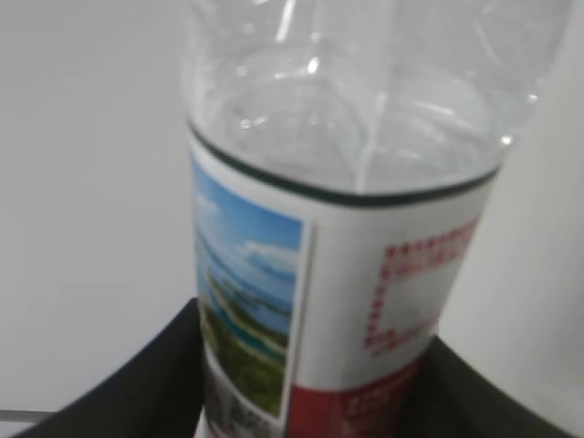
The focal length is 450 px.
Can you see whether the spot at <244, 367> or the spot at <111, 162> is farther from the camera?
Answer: Probably the spot at <111, 162>.
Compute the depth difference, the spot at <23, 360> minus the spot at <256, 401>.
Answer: 25.8 centimeters, approximately.
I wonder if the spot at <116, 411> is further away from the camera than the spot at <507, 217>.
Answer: no
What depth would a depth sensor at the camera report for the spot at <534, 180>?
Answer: That's 24.7 centimeters.
